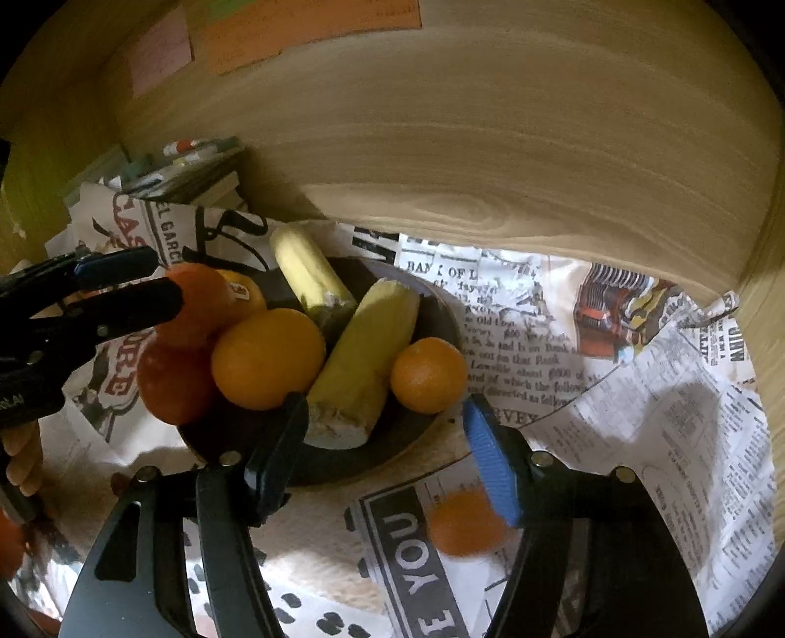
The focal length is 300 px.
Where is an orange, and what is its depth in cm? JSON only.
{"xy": [429, 373], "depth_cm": 13.3}
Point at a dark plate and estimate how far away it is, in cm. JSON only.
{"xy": [230, 426], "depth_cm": 14.8}
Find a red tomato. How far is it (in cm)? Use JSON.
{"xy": [175, 382], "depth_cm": 12.4}
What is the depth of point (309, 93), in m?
0.190
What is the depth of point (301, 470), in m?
0.127
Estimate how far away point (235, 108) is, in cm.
21.4
